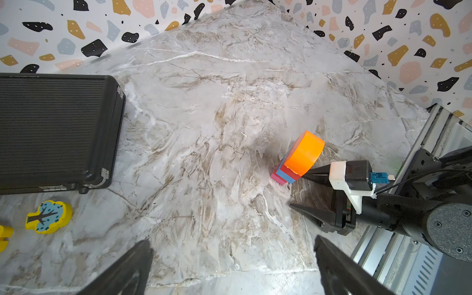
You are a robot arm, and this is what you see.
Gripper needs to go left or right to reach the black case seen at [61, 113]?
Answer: left
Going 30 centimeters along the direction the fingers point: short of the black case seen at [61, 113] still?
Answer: Nope.
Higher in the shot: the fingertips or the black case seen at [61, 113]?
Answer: The black case seen at [61, 113].
